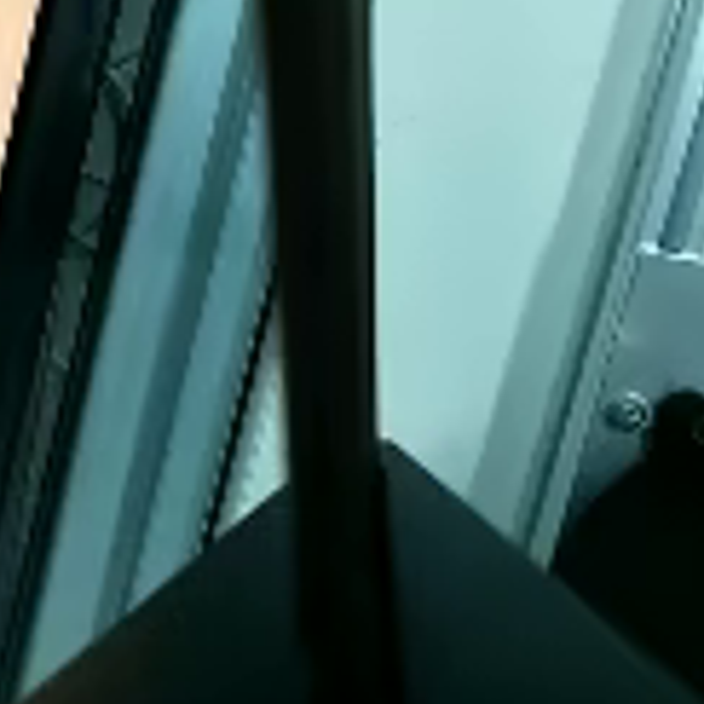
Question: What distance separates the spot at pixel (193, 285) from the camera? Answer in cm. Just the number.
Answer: 32.4

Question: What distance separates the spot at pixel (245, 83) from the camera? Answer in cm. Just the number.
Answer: 31.5

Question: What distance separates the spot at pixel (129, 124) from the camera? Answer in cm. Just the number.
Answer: 31.2

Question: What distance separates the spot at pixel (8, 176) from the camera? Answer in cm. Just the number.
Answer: 30.9

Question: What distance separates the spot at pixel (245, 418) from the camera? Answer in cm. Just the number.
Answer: 33.8

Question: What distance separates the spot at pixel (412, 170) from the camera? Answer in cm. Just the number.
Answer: 33.0

